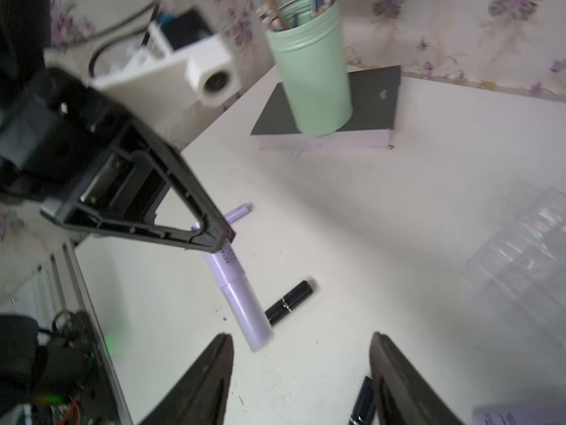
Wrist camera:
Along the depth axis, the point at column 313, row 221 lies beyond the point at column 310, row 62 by 0.059 meters.
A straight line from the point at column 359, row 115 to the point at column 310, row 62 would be 0.134 meters long.
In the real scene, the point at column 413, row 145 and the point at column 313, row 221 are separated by 0.207 meters, point to point.
